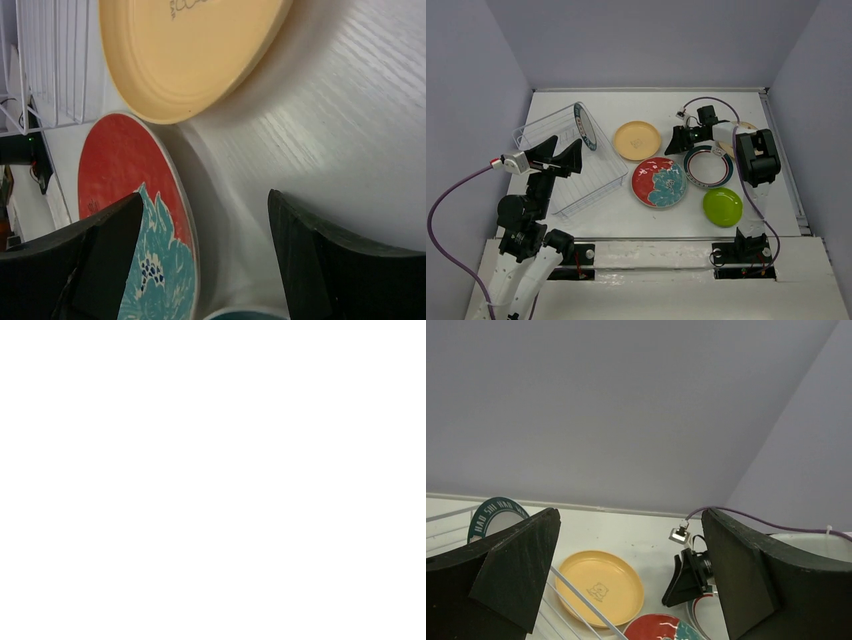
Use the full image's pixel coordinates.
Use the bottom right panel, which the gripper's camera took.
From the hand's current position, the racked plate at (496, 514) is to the left.
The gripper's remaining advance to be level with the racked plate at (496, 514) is 0.16 m.
